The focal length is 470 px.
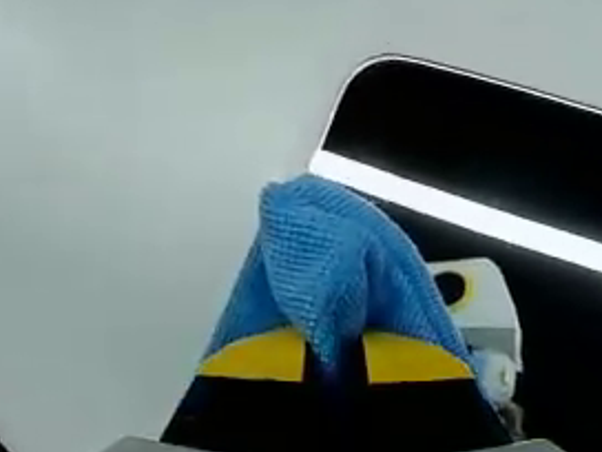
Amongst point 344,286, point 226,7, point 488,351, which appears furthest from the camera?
point 226,7

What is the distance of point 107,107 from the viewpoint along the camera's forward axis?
18.5cm

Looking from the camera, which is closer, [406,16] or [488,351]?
[488,351]

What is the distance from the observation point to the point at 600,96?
0.129m

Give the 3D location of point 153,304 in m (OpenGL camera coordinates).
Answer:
(-0.053, -0.031, -0.165)

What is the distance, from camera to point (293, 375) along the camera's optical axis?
88 millimetres

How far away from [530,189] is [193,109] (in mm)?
124

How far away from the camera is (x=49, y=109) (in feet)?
0.642

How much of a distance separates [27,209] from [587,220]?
223 millimetres

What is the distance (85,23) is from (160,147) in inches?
3.54

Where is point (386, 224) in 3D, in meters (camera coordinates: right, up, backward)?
(0.019, 0.000, -0.106)

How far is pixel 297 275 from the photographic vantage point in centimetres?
9.9

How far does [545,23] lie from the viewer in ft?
0.453

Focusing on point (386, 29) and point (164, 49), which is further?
point (164, 49)

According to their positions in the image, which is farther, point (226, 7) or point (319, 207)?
point (226, 7)

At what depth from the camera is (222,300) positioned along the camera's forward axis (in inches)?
6.21

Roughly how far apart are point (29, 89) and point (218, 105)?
0.378 feet

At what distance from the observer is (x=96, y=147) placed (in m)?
0.183

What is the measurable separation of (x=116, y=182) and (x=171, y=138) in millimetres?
30

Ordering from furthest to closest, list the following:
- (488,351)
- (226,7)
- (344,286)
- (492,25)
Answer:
(226,7), (492,25), (488,351), (344,286)

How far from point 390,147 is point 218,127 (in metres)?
0.065

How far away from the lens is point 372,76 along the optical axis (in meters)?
0.151

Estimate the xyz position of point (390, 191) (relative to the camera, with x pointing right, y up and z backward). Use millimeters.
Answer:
(28, 10, -144)
